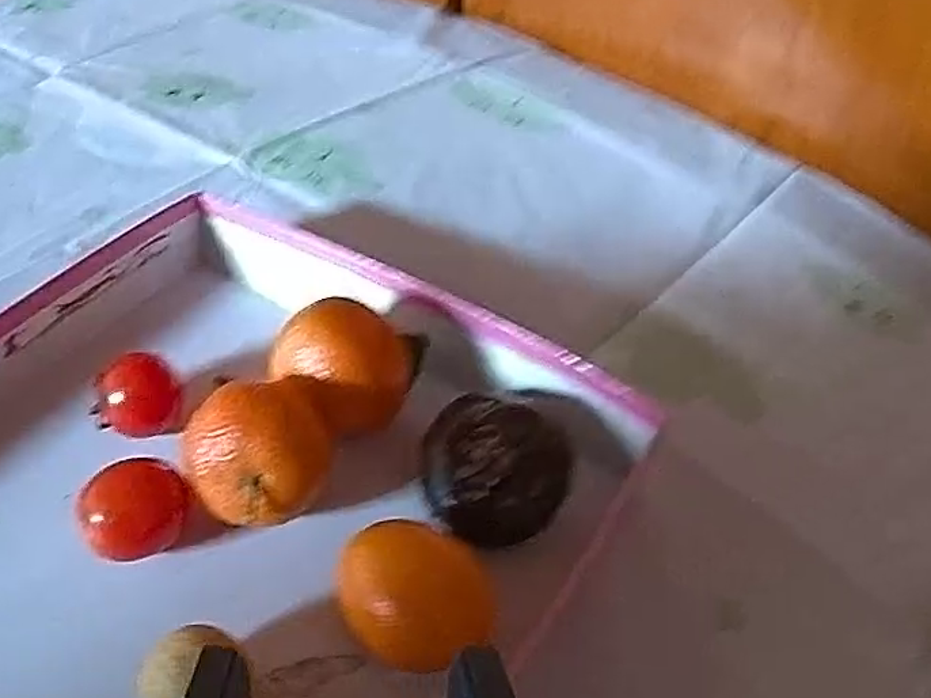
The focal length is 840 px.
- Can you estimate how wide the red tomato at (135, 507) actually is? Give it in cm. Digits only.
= 3.0
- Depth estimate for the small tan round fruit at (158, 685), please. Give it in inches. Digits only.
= 7.1
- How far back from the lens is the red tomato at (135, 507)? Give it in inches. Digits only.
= 8.3
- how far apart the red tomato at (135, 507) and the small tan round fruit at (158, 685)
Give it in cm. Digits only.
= 5.0
